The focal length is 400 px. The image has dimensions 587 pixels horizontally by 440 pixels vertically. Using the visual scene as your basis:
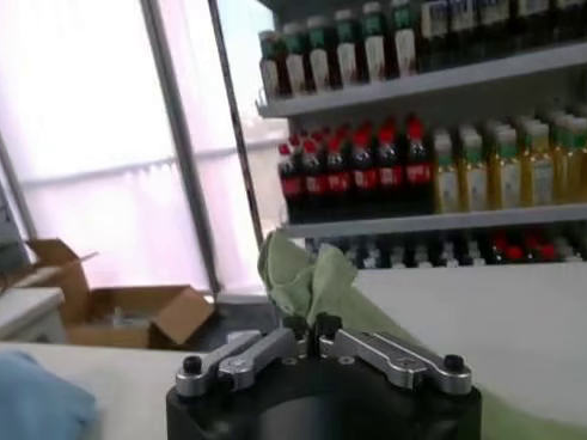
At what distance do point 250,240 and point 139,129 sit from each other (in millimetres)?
811

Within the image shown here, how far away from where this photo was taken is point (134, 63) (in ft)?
6.273

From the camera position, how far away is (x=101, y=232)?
231.0cm

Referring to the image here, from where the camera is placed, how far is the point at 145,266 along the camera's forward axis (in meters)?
2.297

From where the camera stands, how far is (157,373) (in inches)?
19.01

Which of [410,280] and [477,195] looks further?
[477,195]

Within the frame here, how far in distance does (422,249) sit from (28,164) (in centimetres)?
229.3

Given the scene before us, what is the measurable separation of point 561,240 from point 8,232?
2.750 meters

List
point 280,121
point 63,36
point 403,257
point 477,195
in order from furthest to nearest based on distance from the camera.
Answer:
point 63,36
point 280,121
point 403,257
point 477,195

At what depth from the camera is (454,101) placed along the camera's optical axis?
4.139 feet

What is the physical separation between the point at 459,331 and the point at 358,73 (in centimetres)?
77.9

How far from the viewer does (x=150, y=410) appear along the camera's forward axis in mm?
424

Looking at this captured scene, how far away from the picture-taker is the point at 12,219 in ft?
7.738

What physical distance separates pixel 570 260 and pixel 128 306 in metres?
2.137

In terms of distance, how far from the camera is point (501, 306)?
1.618ft

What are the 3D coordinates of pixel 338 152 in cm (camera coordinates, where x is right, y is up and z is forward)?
(12.5, 18.6, 109.8)

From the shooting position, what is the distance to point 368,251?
1237mm

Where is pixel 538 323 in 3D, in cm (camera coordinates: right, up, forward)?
(27.9, -11.8, 45.0)

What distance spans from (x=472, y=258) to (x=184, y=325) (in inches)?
53.71

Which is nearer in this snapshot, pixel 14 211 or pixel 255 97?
pixel 255 97

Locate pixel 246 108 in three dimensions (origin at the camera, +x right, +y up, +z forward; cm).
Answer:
(-20.4, 48.7, 172.5)

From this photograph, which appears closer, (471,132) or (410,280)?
(410,280)

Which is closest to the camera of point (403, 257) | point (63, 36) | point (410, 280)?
point (410, 280)
